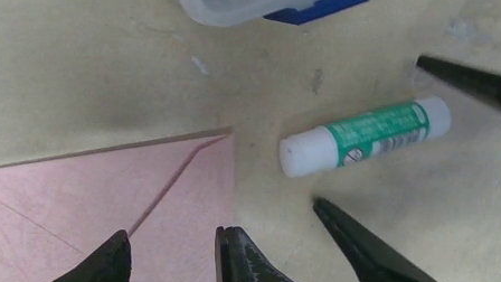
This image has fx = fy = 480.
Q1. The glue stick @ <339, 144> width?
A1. roughly 0.019 m

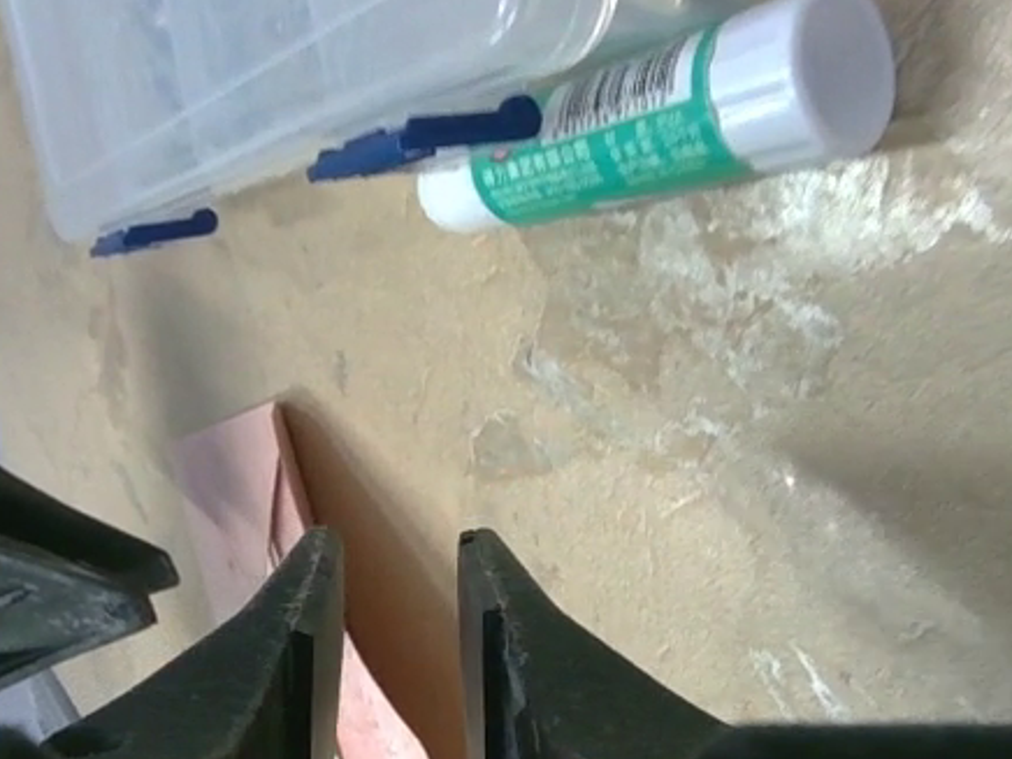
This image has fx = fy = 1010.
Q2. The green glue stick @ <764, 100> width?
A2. roughly 0.018 m

